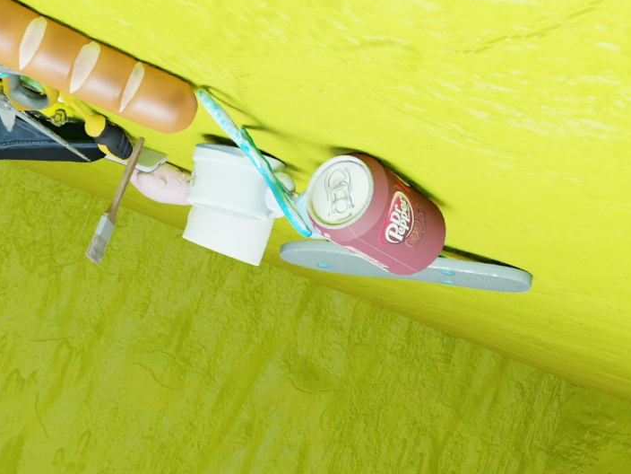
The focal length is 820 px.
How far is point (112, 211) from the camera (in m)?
0.878
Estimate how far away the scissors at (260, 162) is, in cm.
56.5
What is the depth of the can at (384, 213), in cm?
59.0
